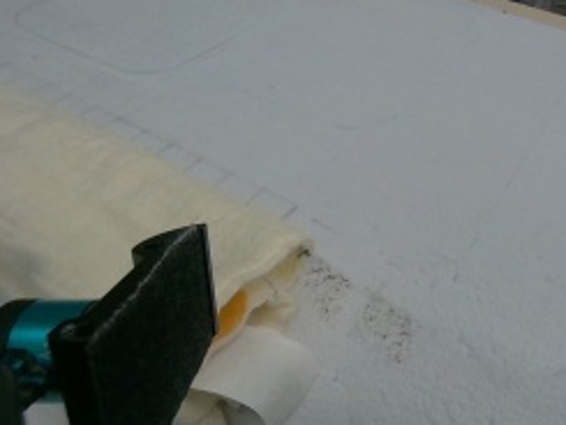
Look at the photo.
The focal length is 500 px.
Estimate how far from the lens the towel near (35, 220) is. Answer in cm. Round it.
about 20 centimeters
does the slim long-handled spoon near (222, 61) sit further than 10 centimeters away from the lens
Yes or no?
no slim long-handled spoon in view
